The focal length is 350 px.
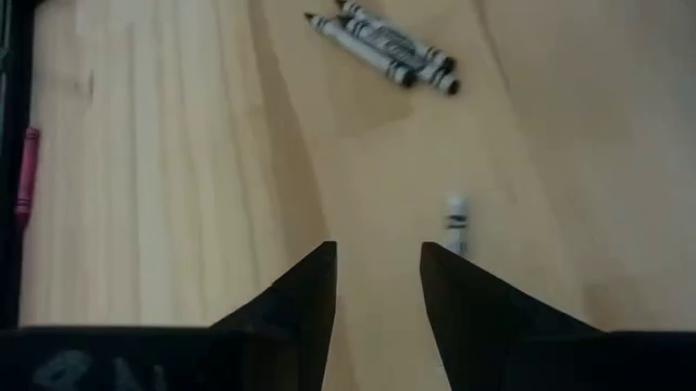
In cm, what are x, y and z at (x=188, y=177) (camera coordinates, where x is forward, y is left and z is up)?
(24.3, 11.2, 1.5)

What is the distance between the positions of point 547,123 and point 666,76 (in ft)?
0.165

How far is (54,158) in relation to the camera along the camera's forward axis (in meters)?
0.304

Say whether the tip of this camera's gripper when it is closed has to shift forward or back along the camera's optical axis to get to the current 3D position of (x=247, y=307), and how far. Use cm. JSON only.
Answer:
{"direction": "back", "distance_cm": 4.4}

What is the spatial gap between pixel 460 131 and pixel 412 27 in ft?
0.234

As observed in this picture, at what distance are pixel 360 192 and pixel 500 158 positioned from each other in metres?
0.074

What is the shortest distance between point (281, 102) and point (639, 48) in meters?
0.190

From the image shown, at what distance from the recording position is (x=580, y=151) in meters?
0.161

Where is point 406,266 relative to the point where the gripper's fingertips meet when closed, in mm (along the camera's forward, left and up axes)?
(69, -18, -15)

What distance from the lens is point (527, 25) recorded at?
180 millimetres

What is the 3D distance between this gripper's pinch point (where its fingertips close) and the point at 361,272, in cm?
8.0

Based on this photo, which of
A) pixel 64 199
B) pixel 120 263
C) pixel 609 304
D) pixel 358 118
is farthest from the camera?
pixel 64 199

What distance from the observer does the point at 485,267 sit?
0.165m

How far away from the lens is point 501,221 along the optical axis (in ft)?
0.548

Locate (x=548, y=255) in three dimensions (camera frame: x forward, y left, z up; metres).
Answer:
(0.157, -0.089, -0.026)

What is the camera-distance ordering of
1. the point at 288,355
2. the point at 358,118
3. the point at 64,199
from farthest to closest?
the point at 64,199 → the point at 358,118 → the point at 288,355

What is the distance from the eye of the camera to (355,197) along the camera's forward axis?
19.6 centimetres

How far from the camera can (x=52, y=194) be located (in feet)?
0.966

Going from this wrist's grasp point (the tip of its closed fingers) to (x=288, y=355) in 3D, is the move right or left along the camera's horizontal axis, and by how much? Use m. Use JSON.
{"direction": "left", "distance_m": 0.019}

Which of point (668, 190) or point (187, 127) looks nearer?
point (668, 190)

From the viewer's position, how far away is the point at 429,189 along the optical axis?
18.2cm

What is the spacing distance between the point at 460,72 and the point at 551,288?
117 millimetres

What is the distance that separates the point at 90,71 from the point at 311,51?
8.77 inches

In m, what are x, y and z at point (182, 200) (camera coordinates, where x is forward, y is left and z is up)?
(0.241, 0.116, -0.001)

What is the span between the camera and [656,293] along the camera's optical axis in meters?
0.141

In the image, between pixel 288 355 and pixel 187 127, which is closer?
pixel 288 355

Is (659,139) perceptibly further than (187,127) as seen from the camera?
No
